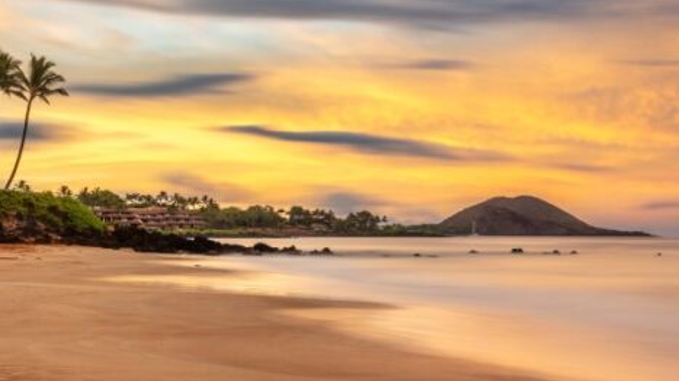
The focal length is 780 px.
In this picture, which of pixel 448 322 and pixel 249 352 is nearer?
pixel 249 352

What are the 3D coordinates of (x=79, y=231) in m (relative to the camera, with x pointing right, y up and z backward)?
(-18.70, -3.05, -56.62)

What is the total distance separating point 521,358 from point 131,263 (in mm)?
26583

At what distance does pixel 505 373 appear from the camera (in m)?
9.65

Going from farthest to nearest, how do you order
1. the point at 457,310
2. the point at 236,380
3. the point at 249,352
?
1. the point at 457,310
2. the point at 249,352
3. the point at 236,380

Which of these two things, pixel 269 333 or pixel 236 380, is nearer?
pixel 236 380

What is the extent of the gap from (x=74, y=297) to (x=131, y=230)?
46.7 meters

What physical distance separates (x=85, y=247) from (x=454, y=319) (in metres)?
38.4

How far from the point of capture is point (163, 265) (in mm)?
36082

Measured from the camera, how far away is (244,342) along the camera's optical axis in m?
11.0

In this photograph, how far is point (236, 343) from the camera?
35.4ft

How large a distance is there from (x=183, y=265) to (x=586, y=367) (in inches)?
1154

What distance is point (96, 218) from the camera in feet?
196

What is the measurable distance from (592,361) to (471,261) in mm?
46437

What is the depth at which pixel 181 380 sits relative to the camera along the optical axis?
7688 mm

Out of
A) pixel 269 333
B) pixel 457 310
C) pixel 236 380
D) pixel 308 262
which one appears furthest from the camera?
pixel 308 262

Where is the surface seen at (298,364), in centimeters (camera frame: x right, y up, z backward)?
(-48, -208, -930)

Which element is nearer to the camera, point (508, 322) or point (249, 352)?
point (249, 352)

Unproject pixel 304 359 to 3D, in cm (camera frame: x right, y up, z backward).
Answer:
(-43, -212, -969)

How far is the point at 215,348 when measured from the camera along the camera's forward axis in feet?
33.6

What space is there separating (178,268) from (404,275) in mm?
11071

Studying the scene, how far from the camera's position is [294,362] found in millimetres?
9407

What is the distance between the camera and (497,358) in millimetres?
11289
